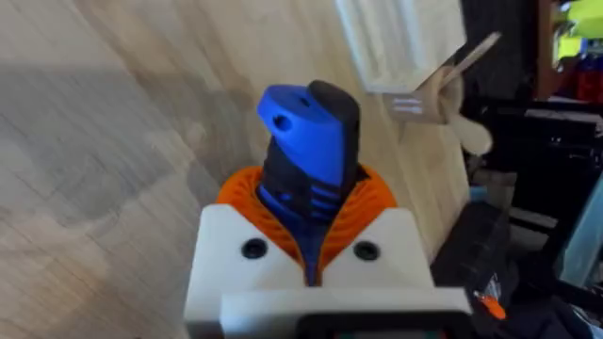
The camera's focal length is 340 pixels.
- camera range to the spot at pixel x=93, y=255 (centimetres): 20.2
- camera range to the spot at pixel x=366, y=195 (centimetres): 16.1
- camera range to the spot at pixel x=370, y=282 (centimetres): 11.5
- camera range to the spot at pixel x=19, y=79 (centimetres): 17.2
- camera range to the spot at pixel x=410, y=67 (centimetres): 31.9
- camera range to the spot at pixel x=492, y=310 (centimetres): 53.2
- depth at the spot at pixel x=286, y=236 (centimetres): 14.5
